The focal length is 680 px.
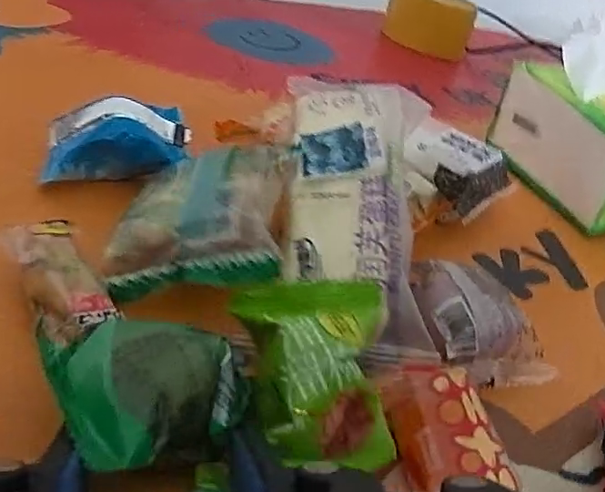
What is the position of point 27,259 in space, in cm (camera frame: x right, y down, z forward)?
(-8.1, 0.4, 19.0)

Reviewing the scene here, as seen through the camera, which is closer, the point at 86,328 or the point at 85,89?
the point at 86,328

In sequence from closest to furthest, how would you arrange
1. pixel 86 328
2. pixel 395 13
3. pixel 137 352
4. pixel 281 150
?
pixel 137 352 → pixel 86 328 → pixel 281 150 → pixel 395 13

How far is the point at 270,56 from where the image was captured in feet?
1.453

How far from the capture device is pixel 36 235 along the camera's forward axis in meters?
0.198

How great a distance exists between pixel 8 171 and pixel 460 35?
431 mm

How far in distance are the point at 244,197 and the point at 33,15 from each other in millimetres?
280

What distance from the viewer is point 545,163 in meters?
0.376

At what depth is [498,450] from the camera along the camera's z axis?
17.2cm

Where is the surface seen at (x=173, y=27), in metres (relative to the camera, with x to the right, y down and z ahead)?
(-0.085, -0.152, 0.448)

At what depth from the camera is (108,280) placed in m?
0.202

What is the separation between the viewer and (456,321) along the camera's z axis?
0.222 m

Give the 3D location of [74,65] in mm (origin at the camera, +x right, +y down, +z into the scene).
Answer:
(-125, -103, 357)

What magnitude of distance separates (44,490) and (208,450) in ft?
0.175

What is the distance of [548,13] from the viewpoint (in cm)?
89.3

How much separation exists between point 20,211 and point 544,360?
0.201 metres

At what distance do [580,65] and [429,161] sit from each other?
0.134 m

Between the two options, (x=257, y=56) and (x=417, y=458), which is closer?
(x=417, y=458)

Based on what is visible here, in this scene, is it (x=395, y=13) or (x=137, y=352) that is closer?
(x=137, y=352)

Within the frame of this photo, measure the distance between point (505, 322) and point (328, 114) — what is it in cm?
10.6

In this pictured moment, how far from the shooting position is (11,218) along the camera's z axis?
0.231 metres

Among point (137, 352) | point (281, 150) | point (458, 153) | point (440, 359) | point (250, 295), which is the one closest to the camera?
point (137, 352)

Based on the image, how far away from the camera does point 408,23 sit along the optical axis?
0.559 meters
